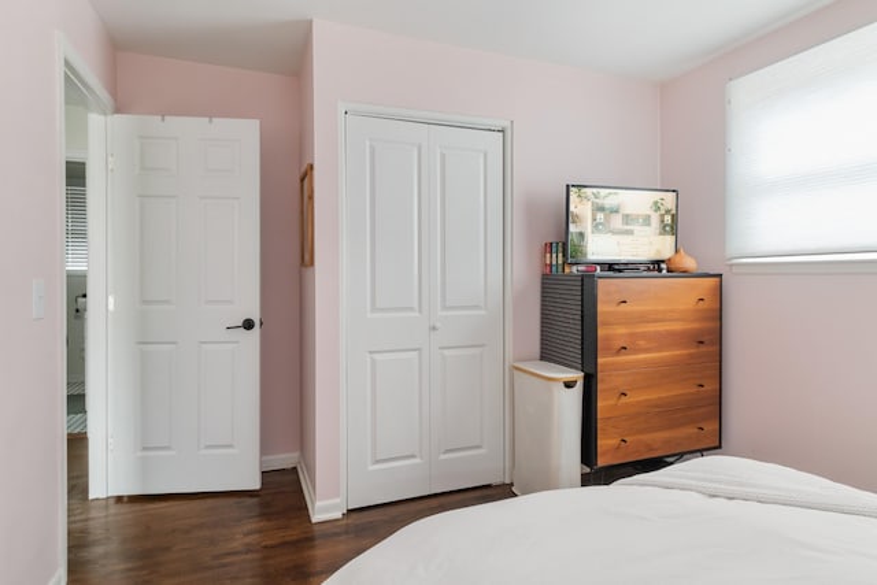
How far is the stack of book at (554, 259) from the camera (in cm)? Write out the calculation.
Edges: (554, 241), (554, 274)
Real span ≈ 19.9 cm
Span in the image = 274 − 241 = 33 px
Focal length ≈ 490 px
Distance = focal length × real span / span in the image = 490 × 19.9 / 33 = 295.5 cm
